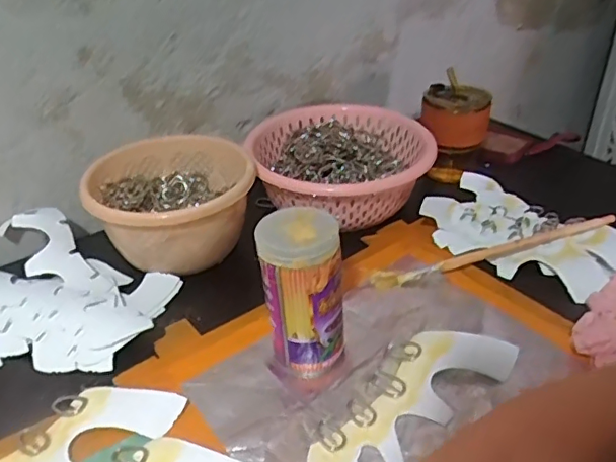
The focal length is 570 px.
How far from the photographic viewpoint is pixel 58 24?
0.552 m

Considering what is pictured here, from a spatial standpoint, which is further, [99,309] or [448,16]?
[448,16]

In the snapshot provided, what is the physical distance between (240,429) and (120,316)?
0.166m

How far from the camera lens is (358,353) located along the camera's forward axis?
504mm

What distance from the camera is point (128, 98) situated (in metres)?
0.642

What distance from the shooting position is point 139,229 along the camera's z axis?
1.764 ft

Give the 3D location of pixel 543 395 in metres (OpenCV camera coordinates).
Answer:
(0.130, 0.091, 0.312)

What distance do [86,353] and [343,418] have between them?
23.5 cm

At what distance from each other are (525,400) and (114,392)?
1.066 ft

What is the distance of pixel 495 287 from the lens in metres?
0.564

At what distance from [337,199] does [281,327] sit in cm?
17.8

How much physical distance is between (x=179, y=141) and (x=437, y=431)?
0.405 metres

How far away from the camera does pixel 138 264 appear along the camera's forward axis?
23.24 inches

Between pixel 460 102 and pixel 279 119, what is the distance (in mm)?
222

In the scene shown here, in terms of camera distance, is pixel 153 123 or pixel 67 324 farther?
pixel 153 123

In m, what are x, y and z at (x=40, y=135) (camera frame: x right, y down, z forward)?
(-0.281, -0.100, 0.595)

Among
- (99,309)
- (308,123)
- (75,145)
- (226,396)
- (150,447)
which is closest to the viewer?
(150,447)

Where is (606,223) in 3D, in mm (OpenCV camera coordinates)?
(303, -8, 576)

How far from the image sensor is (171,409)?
45.4 cm

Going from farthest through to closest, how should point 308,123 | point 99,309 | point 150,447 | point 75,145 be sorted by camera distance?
1. point 308,123
2. point 75,145
3. point 99,309
4. point 150,447

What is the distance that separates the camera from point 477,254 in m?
0.580

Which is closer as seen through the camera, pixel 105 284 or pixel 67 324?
pixel 67 324

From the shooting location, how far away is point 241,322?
53.9 cm
